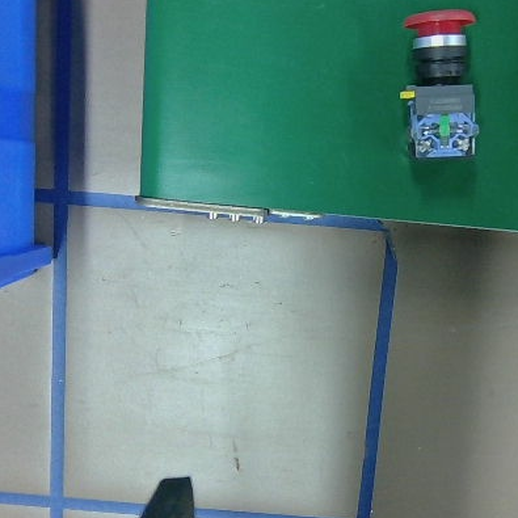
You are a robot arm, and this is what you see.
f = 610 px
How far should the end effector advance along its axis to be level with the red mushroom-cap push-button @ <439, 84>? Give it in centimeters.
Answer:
20.9 cm
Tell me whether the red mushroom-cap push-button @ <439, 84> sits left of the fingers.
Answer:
No
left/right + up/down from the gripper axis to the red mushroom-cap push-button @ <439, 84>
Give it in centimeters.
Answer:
Right: 4.5 cm / up: 14.3 cm
